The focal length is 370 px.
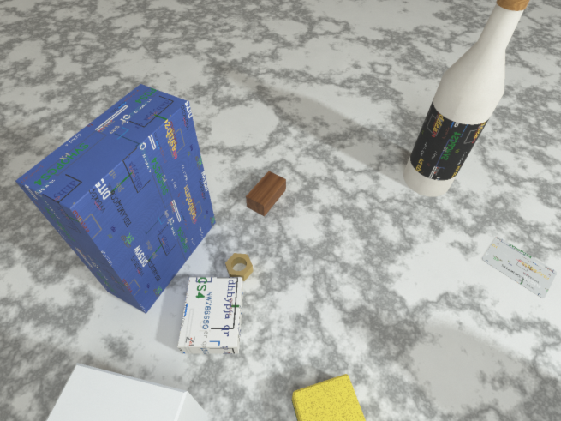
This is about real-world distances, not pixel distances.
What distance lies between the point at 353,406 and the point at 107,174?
0.33 metres

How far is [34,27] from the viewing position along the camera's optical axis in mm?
887

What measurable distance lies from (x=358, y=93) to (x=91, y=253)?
1.919ft

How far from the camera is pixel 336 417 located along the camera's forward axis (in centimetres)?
37.7

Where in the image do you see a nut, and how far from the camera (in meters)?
(237, 260), 0.508 meters

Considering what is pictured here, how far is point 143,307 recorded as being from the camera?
0.46m

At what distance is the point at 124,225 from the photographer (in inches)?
14.30

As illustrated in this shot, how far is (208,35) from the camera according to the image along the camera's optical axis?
2.877 feet

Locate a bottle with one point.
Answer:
(465, 99)

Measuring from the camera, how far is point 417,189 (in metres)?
0.59

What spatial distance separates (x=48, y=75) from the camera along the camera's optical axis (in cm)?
77.2

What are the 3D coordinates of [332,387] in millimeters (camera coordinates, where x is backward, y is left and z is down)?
(-393, -54, 183)

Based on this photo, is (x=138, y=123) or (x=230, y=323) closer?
(x=138, y=123)

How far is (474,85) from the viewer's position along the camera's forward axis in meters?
0.43

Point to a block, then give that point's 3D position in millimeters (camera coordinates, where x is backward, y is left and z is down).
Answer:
[265, 193], at (-555, 22, -26)

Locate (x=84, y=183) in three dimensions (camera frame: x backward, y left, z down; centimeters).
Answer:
(-30.9, 16.3, -2.3)

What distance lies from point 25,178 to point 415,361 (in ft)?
1.46

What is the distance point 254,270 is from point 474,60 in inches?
14.88

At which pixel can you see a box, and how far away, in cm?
(128, 194), 35.1 cm
